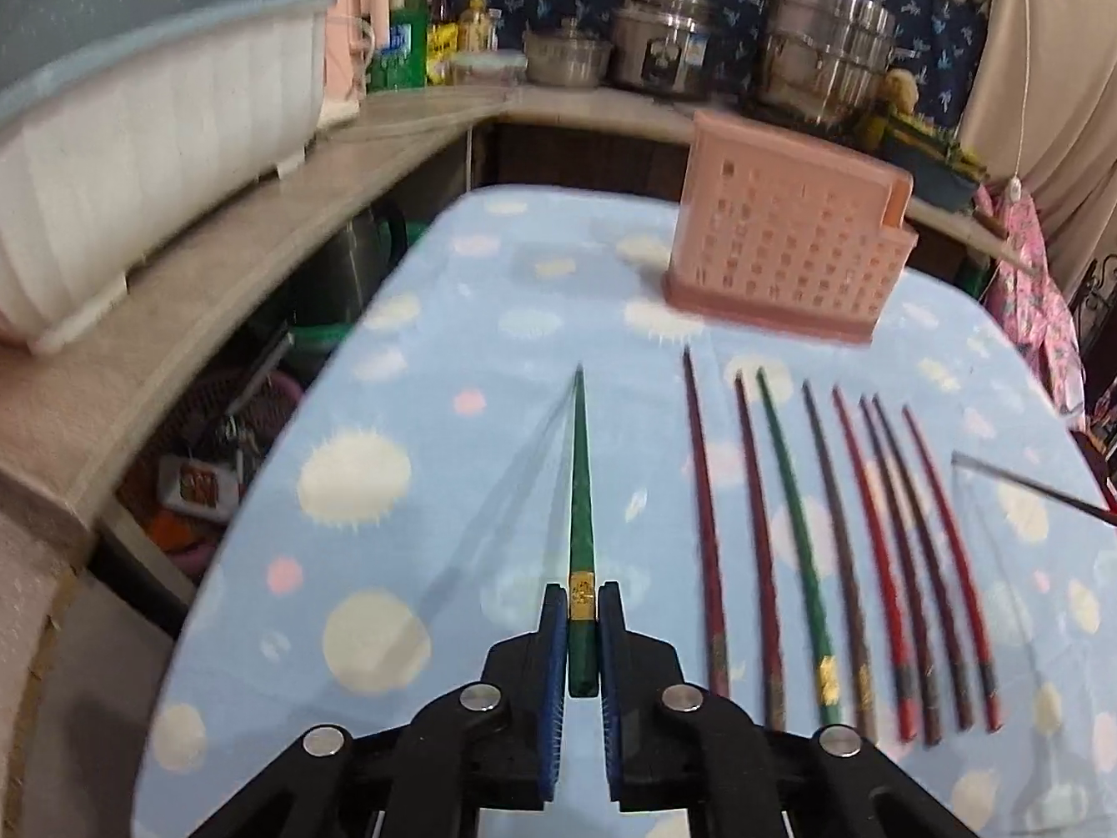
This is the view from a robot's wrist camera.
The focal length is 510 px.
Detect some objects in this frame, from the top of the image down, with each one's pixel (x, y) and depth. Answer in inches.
1. metal cooking pot: [567, 57]; 30.4 in
2. metal cooking pot: [822, 89]; 28.0 in
3. pink plastic basket: [778, 228]; 12.2 in
4. metal cooking pot: [334, 285]; 22.8 in
5. red chopstick: [982, 644]; 8.2 in
6. brown chopstick: [859, 657]; 8.0 in
7. red chopstick: [901, 658]; 8.0 in
8. red chopstick: [718, 676]; 7.8 in
9. red chopstick: [929, 692]; 7.5 in
10. red chopstick: [774, 694]; 7.6 in
11. red chopstick: [964, 711]; 7.3 in

